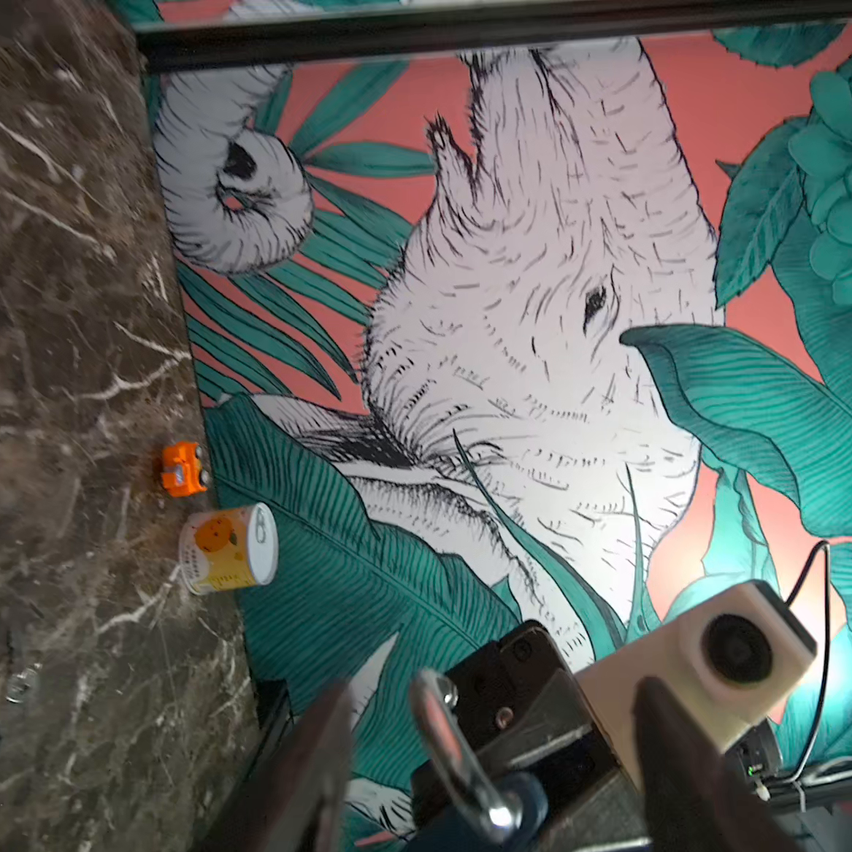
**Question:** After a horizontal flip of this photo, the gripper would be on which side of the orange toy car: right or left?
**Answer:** Left

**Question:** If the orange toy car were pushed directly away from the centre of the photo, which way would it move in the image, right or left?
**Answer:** Left

